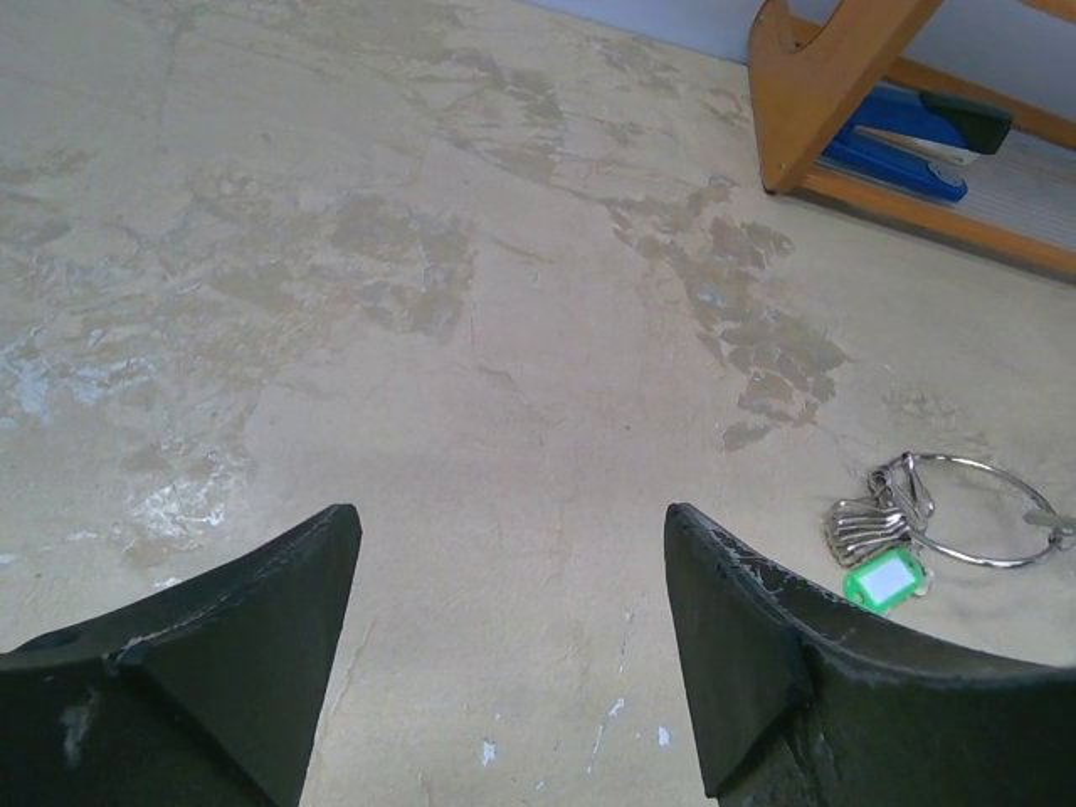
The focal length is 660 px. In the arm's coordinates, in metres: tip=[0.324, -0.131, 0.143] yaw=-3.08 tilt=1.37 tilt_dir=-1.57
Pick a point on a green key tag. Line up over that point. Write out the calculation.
Green key tag: at (895, 575)
Going straight down, the gripper lands at: (434, 634)
Error right in the image ≈ 0.224 m
Error up in the image ≈ 0.037 m
Image right, in the arm's axes = (cos(yaw), sin(yaw)) = (cos(-3.08), sin(-3.08)) = (-0.998, -0.062)
Image up, in the arm's axes = (-sin(yaw), cos(yaw)) = (0.062, -0.998)
Move = error right * image right + error up * image up = 0.224 * (-0.998, -0.062) + 0.037 * (0.062, -0.998) = (-0.221, -0.051) m
New position = tip + move = (0.324, -0.131) + (-0.221, -0.051) = (0.103, -0.182) m
Distance to move = sqrt((-0.221)^2 + (-0.051)^2) = 0.227 m
Lined up to begin with (within 0.02 m)? 0.227 >= 0.02, so no
